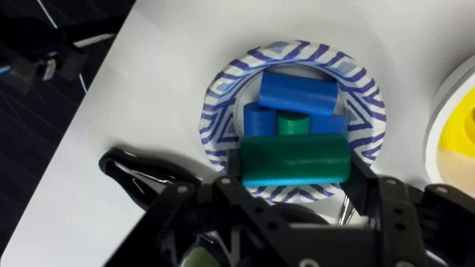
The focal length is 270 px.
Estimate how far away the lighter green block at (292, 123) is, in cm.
22.8
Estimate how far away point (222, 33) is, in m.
0.23
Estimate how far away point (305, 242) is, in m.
0.08
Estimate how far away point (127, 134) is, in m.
0.29
